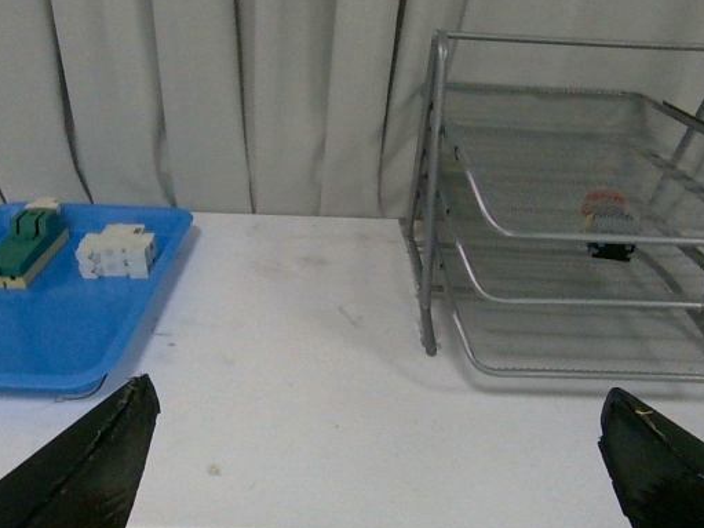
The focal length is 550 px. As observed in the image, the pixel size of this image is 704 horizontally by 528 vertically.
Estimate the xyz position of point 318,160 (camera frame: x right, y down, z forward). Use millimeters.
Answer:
(-43, -132, 704)

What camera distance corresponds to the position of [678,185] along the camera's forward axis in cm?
62.5

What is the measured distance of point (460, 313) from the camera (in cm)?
57.1

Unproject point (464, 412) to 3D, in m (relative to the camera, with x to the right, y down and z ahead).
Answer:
(0.092, 0.121, 0.453)

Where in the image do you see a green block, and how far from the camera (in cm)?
(25,250), 57.8 cm

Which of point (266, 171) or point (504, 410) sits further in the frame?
point (266, 171)

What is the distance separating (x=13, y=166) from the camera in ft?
2.240

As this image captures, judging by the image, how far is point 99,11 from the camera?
1.925ft

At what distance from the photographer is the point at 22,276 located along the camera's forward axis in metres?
0.557

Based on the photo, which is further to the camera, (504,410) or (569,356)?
(569,356)

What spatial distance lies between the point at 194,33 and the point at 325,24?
0.477 feet

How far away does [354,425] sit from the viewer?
17.08 inches

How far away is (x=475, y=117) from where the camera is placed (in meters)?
0.669

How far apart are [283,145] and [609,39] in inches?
15.32

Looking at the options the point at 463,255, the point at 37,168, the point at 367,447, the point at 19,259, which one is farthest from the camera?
the point at 37,168

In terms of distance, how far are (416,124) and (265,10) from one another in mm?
217

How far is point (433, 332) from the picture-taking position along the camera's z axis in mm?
531

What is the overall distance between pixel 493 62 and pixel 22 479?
2.148 feet

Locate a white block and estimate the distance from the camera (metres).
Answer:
[116,252], 0.581 metres
